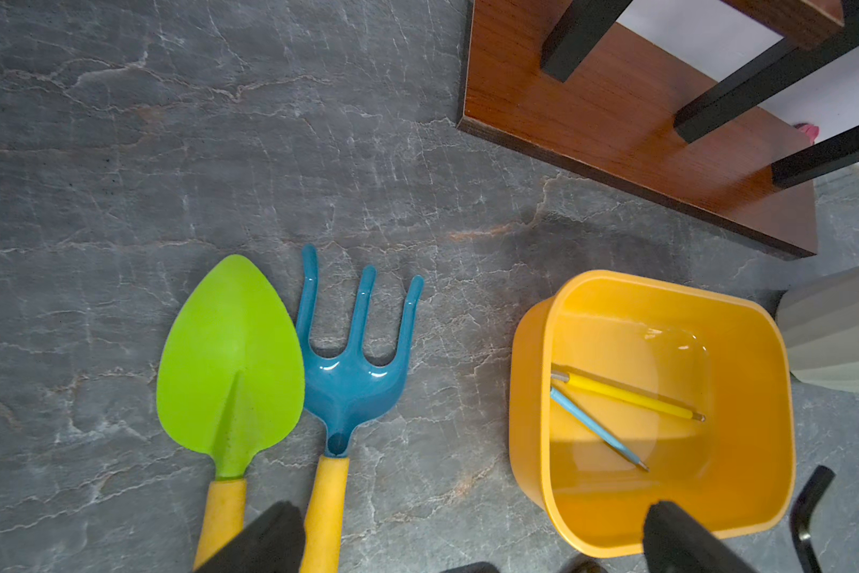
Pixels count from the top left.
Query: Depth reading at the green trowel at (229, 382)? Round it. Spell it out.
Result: Twenty centimetres.
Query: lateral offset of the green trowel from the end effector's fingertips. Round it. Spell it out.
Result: Left thirteen centimetres.
